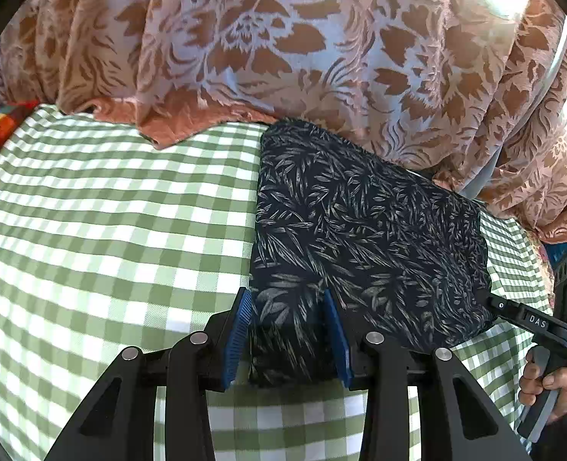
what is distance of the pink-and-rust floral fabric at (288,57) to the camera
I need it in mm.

The depth is 248 mm.

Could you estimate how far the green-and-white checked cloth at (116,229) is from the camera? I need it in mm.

Roughly 152 mm from the viewpoint.

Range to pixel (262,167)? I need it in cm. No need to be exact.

Depth: 20 cm.

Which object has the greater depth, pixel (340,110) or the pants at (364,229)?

pixel (340,110)

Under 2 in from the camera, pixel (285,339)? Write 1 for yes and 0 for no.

0

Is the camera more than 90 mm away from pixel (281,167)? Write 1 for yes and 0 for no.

1

